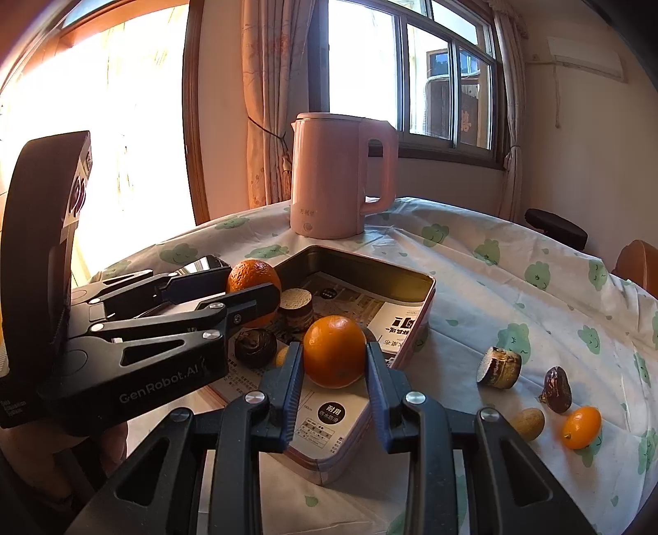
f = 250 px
**Question:** What's the z-distance of the point at x=388, y=440 from the camera?
**Answer:** 6.5 centimetres

**Question:** What's the z-distance of the point at x=424, y=328 from the camera?
**Answer:** 22.4 centimetres

**Question:** What's the z-distance of the point at x=441, y=118 from the camera?
**Answer:** 137.4 centimetres

**Question:** What's the z-distance of the point at x=413, y=82 from the camera?
**Answer:** 114.4 centimetres

**Question:** What's the z-distance of the point at x=413, y=237 from the camera?
**Answer:** 40.1 centimetres

